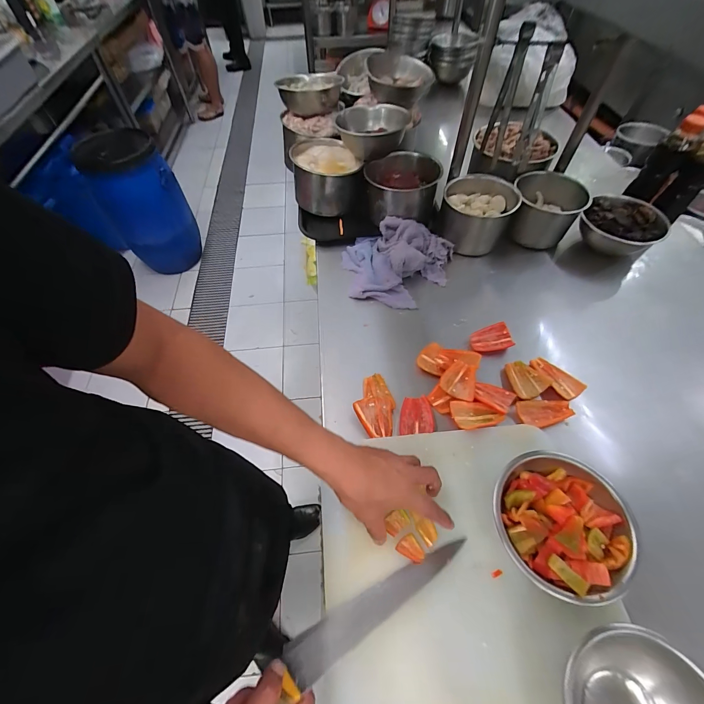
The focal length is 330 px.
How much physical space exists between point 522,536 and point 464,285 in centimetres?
47.7

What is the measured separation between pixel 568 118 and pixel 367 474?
131.7 centimetres

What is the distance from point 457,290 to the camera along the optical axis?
0.69 meters

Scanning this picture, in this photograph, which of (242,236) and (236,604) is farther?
(242,236)

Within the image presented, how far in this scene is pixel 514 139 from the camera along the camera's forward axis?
28.25 inches

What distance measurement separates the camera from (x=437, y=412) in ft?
1.75

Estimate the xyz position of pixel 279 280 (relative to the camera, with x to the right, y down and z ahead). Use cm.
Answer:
(-45.1, -44.2, 202.2)

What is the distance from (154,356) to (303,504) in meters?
1.11

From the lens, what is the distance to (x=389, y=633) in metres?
0.38

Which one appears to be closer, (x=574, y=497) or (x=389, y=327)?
(x=574, y=497)

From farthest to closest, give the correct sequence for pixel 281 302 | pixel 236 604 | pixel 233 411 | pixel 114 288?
1. pixel 281 302
2. pixel 236 604
3. pixel 233 411
4. pixel 114 288

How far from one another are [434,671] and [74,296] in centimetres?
50.8

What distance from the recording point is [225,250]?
217.6 centimetres

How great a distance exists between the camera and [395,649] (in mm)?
367

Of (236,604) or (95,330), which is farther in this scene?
(236,604)

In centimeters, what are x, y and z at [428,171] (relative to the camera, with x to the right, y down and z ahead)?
(18.3, -43.3, 78.4)

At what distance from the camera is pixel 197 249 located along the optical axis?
6.999ft

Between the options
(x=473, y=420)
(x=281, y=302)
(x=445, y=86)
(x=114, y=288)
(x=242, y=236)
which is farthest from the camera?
(x=242, y=236)

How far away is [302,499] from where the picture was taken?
1.26 metres

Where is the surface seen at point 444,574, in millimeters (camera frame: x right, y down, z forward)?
(114, 276, 407)

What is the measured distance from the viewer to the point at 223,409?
34.1 cm

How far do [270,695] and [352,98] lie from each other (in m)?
1.16

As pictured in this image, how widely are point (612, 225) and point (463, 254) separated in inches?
11.99
